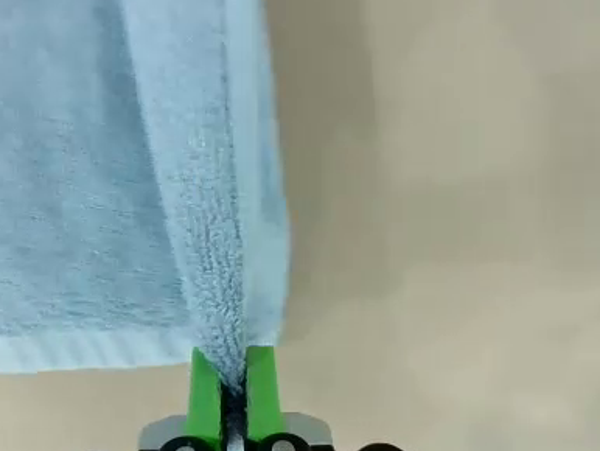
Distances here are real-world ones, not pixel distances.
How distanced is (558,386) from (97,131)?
25.2 centimetres

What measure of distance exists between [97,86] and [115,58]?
0.012 meters

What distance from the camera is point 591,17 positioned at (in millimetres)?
204

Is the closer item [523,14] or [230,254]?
[230,254]

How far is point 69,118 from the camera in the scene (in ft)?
0.627

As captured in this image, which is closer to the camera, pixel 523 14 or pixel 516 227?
pixel 523 14

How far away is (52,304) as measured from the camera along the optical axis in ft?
0.706

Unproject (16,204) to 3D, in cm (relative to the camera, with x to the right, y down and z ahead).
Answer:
(-10.9, -0.8, 19.9)

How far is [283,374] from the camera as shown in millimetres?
242

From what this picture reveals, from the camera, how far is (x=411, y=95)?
207 mm

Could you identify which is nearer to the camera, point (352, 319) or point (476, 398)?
point (352, 319)

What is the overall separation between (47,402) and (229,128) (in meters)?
0.176

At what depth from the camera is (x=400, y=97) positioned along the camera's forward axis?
206 millimetres

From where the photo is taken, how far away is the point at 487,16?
19.9 centimetres

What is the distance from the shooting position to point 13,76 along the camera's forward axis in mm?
183

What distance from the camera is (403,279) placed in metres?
0.233

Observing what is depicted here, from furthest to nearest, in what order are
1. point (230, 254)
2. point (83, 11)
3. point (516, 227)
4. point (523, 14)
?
point (516, 227) > point (523, 14) > point (83, 11) > point (230, 254)

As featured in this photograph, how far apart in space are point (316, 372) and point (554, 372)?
0.126m

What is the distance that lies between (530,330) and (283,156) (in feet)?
0.477

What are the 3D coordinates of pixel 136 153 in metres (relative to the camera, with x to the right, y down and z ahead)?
(-0.060, -0.027, 0.199)

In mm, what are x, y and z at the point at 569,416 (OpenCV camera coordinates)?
(152, 103, 277)

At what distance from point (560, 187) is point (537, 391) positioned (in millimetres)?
108

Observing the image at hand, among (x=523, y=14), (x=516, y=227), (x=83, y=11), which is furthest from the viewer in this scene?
(x=516, y=227)
